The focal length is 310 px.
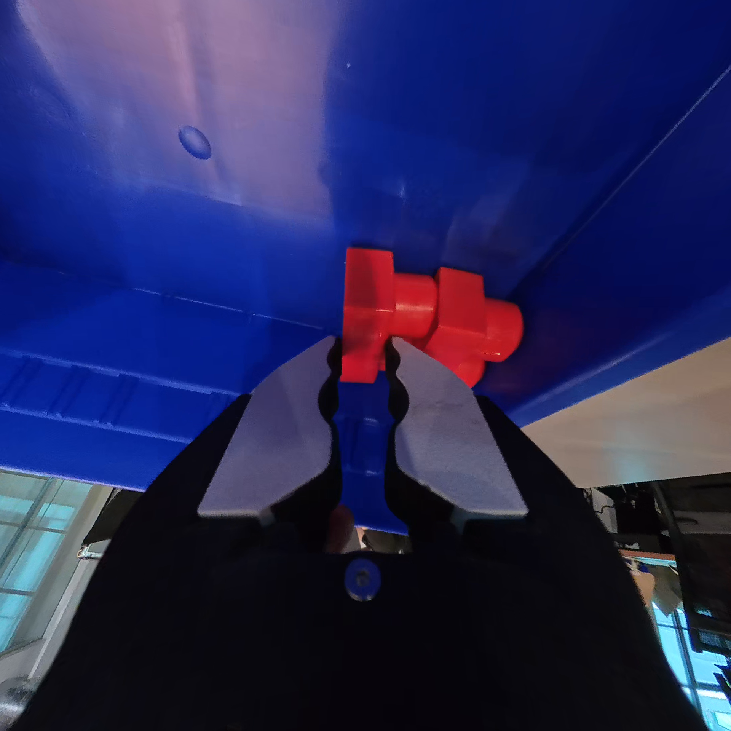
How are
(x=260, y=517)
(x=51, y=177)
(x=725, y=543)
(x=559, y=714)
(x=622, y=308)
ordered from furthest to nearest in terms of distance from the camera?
1. (x=725, y=543)
2. (x=51, y=177)
3. (x=622, y=308)
4. (x=260, y=517)
5. (x=559, y=714)

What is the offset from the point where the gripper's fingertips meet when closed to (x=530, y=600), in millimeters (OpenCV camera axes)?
(25, 46, -96)

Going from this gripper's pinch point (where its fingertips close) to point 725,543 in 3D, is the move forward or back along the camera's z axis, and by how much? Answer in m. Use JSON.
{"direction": "forward", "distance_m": 1.010}

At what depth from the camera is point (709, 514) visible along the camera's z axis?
1.191m

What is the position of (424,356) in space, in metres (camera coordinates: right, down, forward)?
(0.021, -0.003, 0.111)

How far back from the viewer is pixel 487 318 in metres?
0.122

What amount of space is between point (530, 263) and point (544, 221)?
1.9cm

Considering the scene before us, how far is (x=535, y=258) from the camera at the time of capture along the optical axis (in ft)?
0.387

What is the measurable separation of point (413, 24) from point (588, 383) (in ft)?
0.354

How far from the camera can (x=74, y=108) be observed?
95 millimetres

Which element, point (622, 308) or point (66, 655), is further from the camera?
point (622, 308)

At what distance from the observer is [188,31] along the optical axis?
0.076 meters

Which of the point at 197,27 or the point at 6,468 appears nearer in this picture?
the point at 197,27

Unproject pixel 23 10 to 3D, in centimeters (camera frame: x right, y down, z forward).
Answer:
(-8.5, -8.9, 7.7)

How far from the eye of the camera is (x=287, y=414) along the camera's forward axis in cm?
8.6

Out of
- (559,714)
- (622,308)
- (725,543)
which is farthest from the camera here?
(725,543)

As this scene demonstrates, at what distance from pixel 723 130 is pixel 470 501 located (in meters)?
0.098

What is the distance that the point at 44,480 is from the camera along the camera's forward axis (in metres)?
3.960

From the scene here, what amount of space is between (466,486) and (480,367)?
0.289 feet

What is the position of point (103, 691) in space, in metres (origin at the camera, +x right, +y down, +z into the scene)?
(-0.033, 0.041, 0.038)

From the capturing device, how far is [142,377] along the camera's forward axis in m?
0.157

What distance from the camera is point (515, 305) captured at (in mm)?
128

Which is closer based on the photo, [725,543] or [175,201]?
[175,201]

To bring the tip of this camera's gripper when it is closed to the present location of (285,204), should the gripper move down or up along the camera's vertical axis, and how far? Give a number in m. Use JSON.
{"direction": "up", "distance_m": 0.050}

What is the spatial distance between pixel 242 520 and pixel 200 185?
0.115 meters

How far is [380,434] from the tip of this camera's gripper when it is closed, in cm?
5.3

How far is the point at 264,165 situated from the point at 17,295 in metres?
0.164
